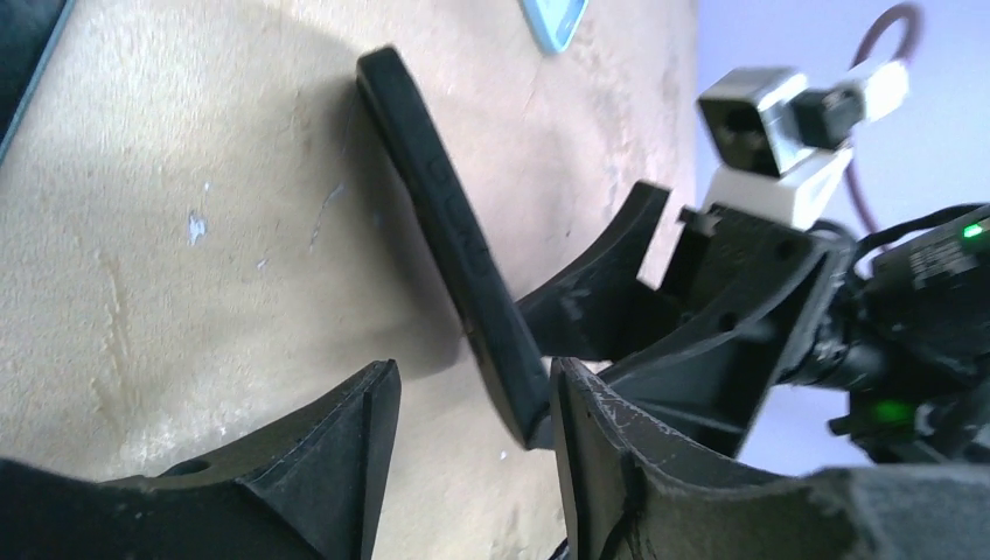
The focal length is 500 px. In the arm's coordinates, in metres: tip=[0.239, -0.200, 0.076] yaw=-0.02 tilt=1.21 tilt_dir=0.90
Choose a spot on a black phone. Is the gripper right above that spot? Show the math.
Black phone: at (29, 51)
Spot straight below the gripper: (323, 353)
Gap right in the image ≈ -0.085 m
Gap up in the image ≈ 0.073 m
Image right, in the arm's axes = (cos(yaw), sin(yaw)) = (cos(-0.02), sin(-0.02)) = (1.000, -0.020)
Image up, in the arm's axes = (-sin(yaw), cos(yaw)) = (0.020, 1.000)
Move = gap right × image right + gap up × image up = -0.085 × (1.000, -0.020) + 0.073 × (0.020, 1.000) = (-0.084, 0.075) m
Target = tip + move = (0.239, -0.200) + (-0.084, 0.075) = (0.155, -0.125) m
Length of the move = √((-0.084)² + 0.075²) = 0.113 m
Lined up (within 0.02 m)? 0.113 ≥ 0.02, so no
